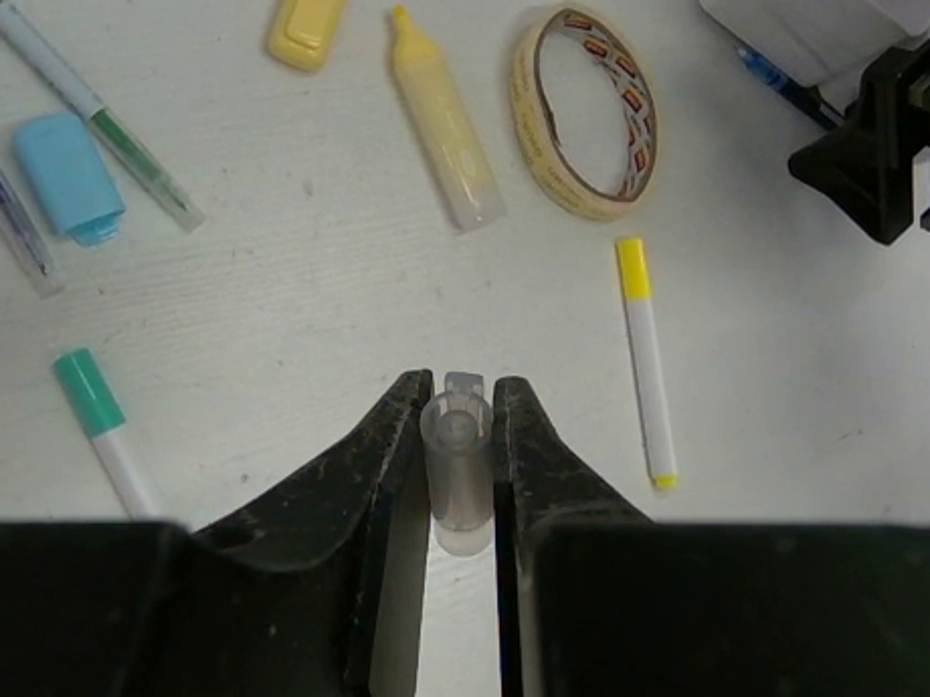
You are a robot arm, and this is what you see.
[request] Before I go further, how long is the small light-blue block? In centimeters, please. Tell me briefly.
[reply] Probably 4.6cm.
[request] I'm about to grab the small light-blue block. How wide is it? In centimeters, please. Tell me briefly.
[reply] 2.4cm
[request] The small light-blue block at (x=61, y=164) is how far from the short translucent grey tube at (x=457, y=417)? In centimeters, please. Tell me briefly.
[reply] Just about 21.6cm.
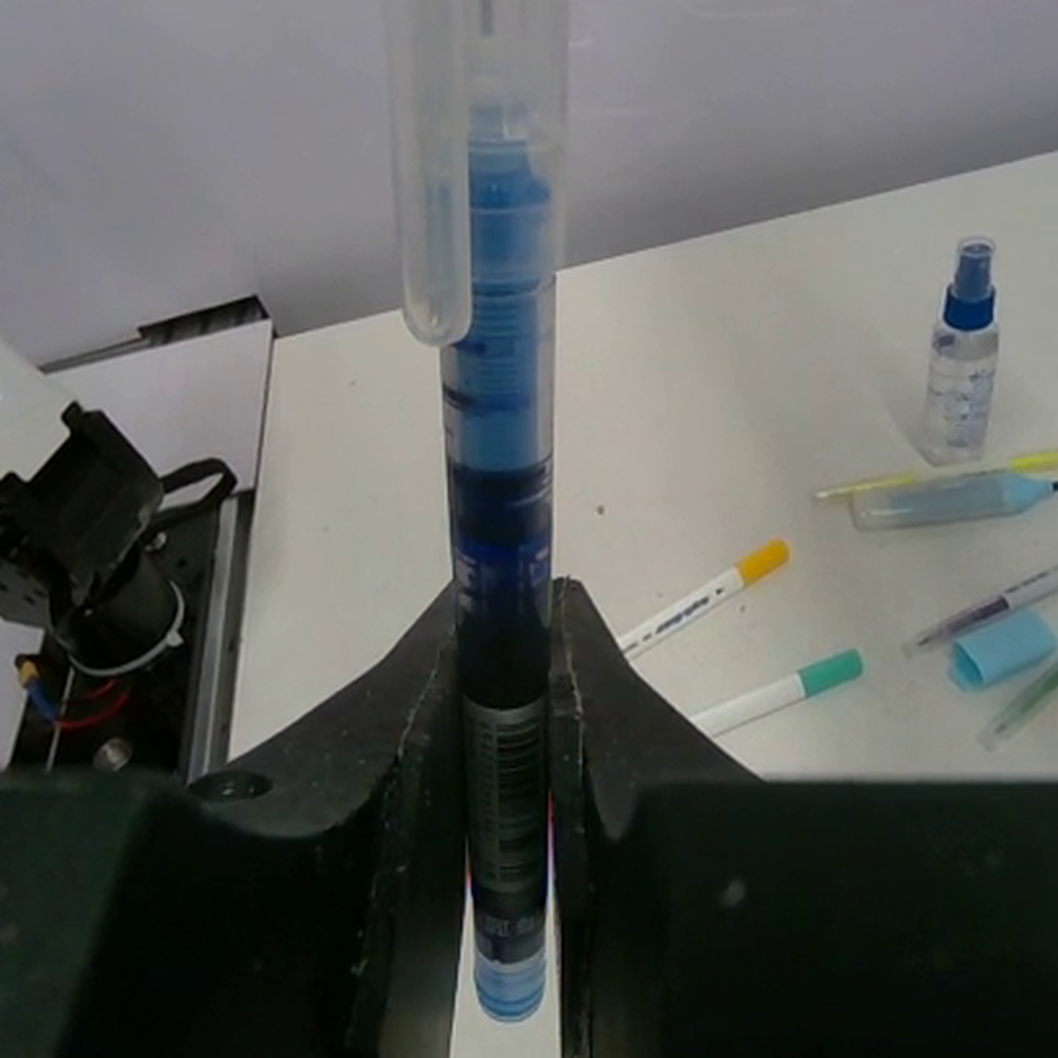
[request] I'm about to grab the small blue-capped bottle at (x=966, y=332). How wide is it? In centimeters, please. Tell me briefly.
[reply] 3.2cm
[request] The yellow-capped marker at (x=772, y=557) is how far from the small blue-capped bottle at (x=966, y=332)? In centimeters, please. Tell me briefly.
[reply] Just about 14.4cm.
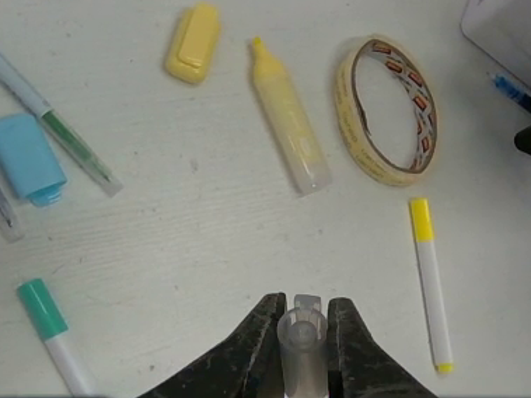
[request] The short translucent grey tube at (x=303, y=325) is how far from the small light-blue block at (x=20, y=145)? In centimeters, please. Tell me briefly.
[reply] Just about 21.8cm.
